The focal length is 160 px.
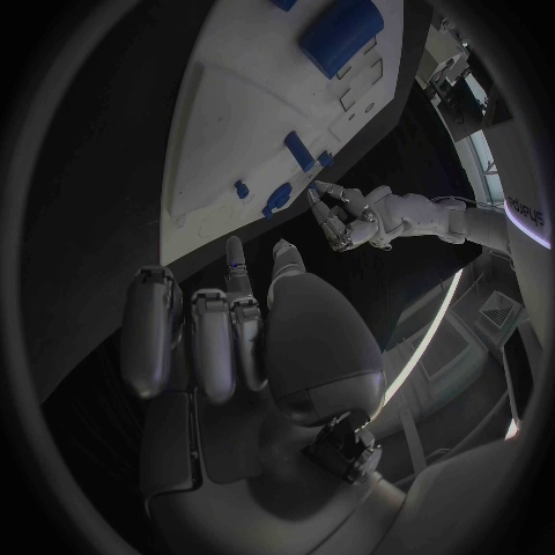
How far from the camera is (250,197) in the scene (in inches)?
9.16

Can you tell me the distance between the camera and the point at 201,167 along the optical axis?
10.2 centimetres

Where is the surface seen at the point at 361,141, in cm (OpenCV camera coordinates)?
(26.6, -33.2, 36.3)

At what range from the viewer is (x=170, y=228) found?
0.149 m

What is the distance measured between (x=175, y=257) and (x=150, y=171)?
5.31 inches

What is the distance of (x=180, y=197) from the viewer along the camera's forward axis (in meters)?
0.109

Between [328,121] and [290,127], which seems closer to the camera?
[290,127]

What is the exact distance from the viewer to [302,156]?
14.5 centimetres

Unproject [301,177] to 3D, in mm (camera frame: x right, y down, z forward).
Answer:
(61, -179, 319)

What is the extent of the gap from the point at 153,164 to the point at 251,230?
32.6 cm

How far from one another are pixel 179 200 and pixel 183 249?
11.0cm

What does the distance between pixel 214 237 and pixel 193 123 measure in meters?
0.202

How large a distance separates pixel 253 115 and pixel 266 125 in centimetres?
2.1

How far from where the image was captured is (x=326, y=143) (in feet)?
0.781

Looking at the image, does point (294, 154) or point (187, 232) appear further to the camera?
point (187, 232)

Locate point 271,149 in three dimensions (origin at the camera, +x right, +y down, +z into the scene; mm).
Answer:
(-3, -110, 146)

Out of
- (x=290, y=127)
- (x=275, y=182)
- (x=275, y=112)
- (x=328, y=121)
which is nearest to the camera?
(x=275, y=112)

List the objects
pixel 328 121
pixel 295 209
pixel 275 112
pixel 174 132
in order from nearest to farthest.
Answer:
pixel 174 132 < pixel 275 112 < pixel 328 121 < pixel 295 209

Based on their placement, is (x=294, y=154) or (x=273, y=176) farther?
(x=273, y=176)

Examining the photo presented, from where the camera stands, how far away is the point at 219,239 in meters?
0.299

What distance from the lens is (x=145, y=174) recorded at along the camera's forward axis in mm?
84

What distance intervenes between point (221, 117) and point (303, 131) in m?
0.115

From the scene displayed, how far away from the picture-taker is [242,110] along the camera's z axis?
0.273 ft
